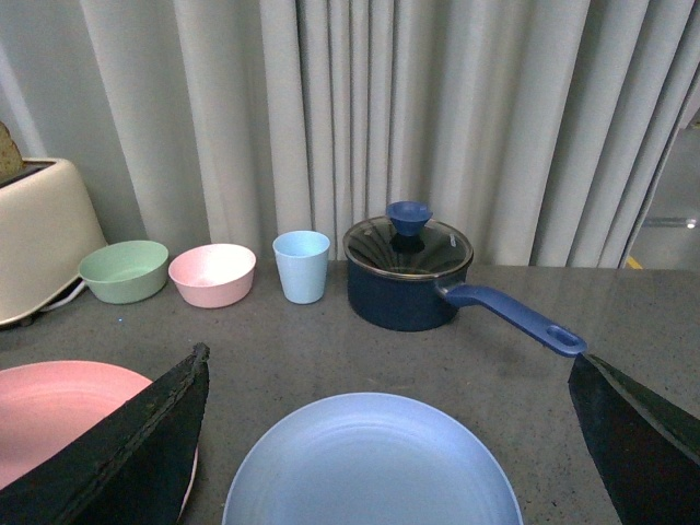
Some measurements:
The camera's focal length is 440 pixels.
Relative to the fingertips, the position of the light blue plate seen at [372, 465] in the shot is lower.
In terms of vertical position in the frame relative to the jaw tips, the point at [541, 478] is further down.
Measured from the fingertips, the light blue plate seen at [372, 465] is 12.7 inches away.
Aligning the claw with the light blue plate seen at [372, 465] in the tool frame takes 0.4 inches right and 10.8 inches down.
